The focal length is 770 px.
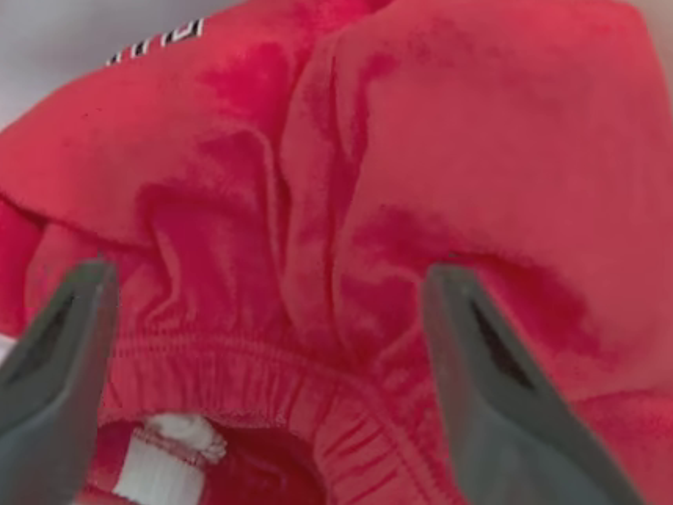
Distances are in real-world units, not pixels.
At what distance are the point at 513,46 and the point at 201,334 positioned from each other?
3.26 inches

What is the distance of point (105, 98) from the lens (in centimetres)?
15.8

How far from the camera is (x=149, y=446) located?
0.603ft

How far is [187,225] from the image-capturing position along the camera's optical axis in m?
0.155

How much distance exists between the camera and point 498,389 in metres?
0.085

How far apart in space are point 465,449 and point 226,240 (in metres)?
0.080

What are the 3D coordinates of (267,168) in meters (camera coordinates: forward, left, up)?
(0.152, 0.014, 0.017)

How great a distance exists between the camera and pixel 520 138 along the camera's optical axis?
5.64 inches

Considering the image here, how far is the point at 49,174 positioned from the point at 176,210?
0.030m

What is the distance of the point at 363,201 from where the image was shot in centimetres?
14.2

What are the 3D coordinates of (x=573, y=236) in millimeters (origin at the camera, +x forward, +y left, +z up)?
(142, -42, 3)

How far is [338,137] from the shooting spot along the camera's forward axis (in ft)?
0.483

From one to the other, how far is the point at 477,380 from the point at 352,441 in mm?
65

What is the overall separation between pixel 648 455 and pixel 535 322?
0.045 meters

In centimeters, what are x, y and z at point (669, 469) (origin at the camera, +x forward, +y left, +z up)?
(16.6, -6.8, -4.5)

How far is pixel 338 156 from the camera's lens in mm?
147

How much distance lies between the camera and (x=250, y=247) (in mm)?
156

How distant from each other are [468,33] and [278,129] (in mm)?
40
